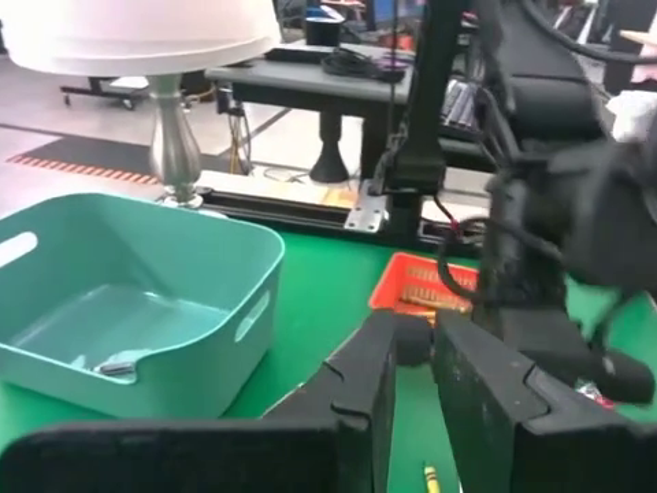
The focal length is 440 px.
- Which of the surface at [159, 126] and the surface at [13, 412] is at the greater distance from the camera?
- The surface at [159, 126]
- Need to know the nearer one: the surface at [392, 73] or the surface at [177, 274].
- The surface at [177, 274]
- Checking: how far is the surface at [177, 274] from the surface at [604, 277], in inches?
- 17.6 inches
